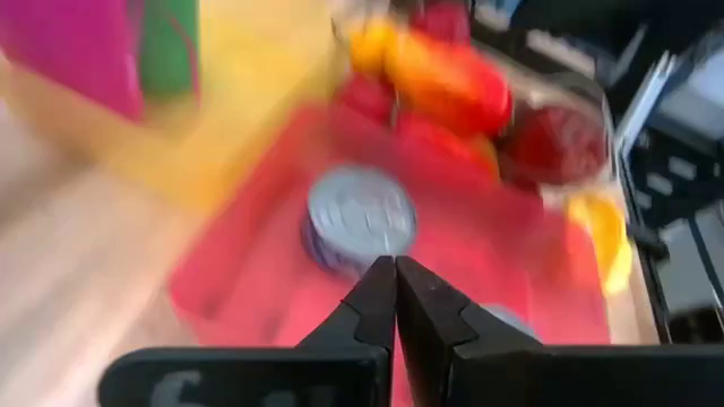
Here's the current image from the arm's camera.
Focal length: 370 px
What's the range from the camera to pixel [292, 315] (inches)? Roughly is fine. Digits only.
10

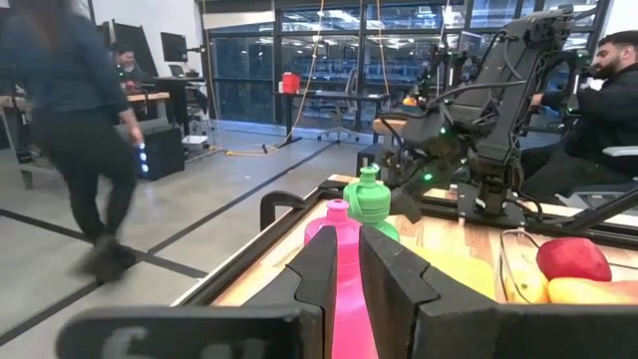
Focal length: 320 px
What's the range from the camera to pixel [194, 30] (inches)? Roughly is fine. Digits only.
195

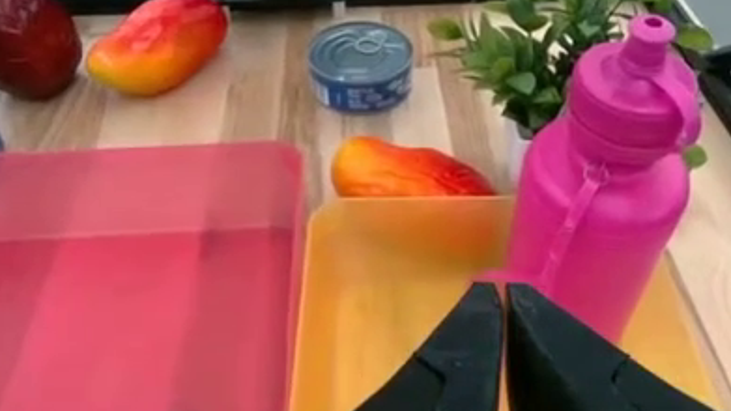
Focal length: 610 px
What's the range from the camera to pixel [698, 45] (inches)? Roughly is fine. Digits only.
13

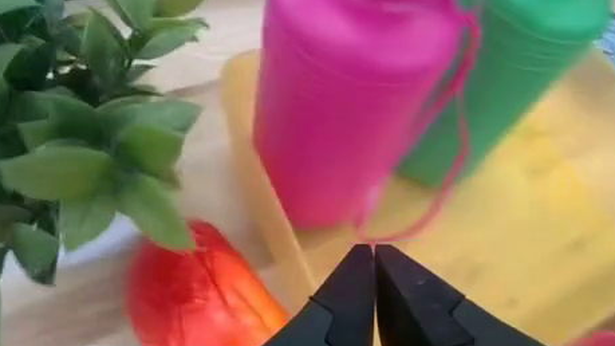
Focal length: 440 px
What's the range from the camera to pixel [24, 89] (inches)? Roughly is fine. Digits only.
5

